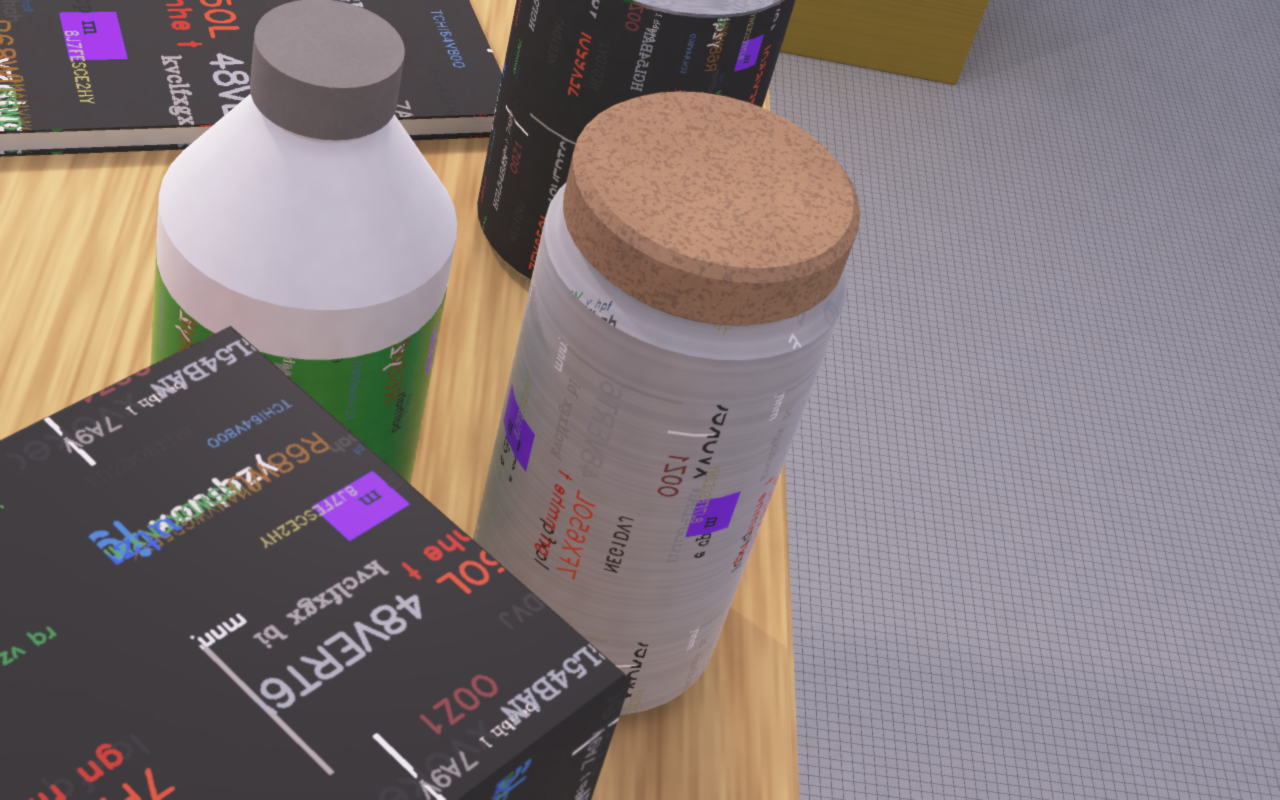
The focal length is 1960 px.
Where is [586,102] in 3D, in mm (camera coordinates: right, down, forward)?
(-14, -79, 522)

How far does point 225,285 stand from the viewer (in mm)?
402

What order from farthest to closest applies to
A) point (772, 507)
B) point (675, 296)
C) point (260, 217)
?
1. point (772, 507)
2. point (260, 217)
3. point (675, 296)

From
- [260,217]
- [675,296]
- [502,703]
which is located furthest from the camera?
[260,217]

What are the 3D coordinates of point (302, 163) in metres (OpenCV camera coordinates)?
(-0.068, -0.048, 0.396)

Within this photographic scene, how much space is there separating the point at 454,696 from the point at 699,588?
0.216 meters

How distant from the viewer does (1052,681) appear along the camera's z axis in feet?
5.775

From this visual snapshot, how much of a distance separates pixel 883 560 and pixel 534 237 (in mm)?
1305

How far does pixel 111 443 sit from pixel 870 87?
7.218 feet

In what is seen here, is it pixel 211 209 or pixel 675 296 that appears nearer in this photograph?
pixel 675 296

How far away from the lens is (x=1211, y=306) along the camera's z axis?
2.208m

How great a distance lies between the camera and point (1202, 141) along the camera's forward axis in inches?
96.35

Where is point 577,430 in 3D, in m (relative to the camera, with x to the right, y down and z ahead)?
(-0.013, 0.006, 0.404)

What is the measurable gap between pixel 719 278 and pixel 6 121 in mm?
281

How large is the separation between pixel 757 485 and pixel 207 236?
0.414 ft

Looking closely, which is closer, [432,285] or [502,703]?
[502,703]

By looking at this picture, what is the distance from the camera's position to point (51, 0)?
607mm

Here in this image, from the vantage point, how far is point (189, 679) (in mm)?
218

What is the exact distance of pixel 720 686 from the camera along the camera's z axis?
483 mm

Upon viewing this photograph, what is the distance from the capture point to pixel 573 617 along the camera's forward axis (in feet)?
1.439

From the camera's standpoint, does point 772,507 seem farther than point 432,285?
Yes

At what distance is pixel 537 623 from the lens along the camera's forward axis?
0.234 m

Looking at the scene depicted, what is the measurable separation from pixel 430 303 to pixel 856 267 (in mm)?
1728
